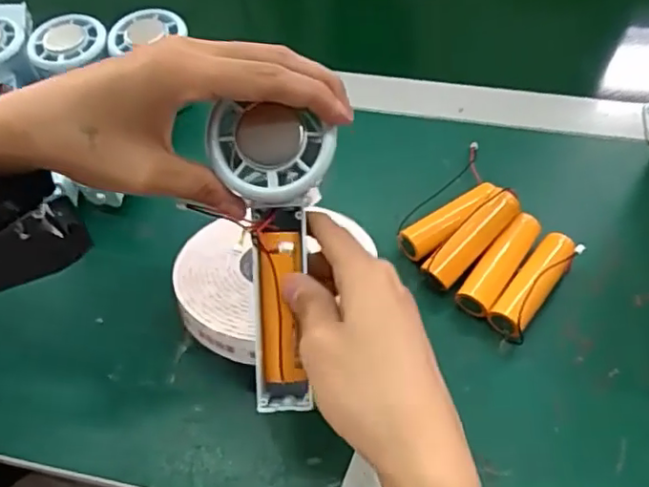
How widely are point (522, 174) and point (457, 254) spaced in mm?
102

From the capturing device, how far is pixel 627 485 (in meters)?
0.313

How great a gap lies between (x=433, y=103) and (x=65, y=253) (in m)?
0.311

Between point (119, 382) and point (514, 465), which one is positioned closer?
point (514, 465)

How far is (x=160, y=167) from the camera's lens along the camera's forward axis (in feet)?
0.830

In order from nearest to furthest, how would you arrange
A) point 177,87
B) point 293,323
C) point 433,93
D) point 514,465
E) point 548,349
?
point 177,87 → point 293,323 → point 514,465 → point 548,349 → point 433,93

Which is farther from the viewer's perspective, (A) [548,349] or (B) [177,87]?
(A) [548,349]

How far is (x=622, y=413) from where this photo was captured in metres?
0.334

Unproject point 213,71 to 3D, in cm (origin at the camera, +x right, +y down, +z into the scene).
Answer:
(-4.4, -6.8, 23.7)

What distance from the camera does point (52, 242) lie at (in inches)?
10.11

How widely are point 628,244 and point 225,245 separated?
25.9 centimetres

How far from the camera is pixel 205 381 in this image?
1.165ft

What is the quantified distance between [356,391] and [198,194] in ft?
0.372

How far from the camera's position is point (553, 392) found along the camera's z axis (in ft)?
1.118

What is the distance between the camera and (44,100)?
0.246 m

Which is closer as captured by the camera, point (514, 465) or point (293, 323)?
point (293, 323)

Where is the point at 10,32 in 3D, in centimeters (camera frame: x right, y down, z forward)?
(-23.9, -16.0, 45.6)

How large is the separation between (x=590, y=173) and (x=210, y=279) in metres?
0.272

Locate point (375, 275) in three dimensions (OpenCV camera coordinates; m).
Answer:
(0.021, 0.013, 0.245)

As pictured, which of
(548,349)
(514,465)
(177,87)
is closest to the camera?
(177,87)

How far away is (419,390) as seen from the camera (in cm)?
21.8

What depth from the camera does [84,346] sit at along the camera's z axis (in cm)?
36.7

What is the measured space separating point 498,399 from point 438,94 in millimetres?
246
